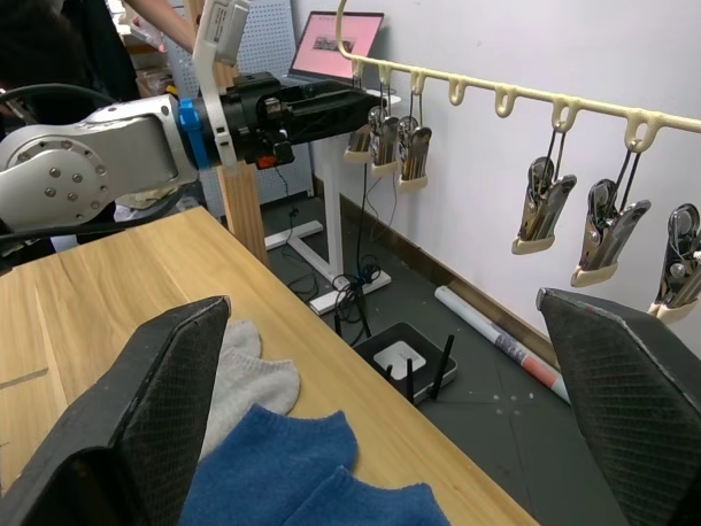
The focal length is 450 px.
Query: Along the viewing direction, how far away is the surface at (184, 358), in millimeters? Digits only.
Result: 78
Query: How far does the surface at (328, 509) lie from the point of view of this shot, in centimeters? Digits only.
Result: 30
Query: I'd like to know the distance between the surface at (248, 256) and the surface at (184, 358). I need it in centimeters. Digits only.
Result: 51
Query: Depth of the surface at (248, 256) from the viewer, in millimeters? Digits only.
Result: 575
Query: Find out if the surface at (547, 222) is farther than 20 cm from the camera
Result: Yep
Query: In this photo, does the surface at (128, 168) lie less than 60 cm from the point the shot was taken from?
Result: Yep
